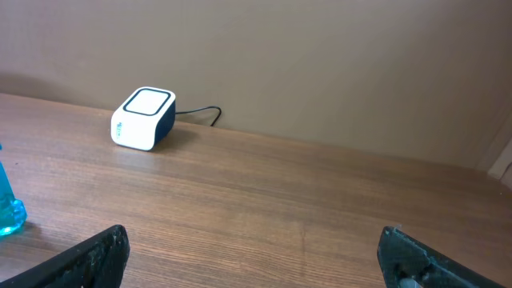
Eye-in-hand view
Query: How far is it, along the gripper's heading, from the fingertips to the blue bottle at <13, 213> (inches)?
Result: 6.0
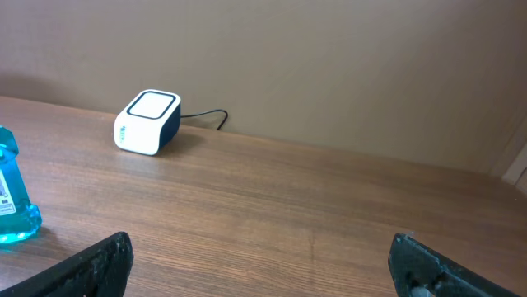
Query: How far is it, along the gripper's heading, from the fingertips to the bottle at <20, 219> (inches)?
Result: 6.0
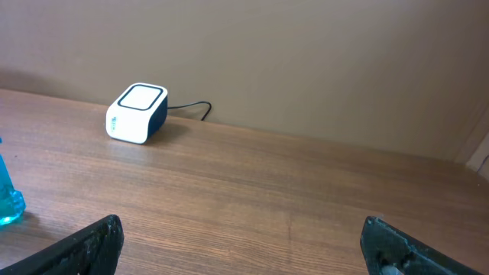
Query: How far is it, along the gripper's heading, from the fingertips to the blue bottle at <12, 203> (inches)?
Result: 6.0
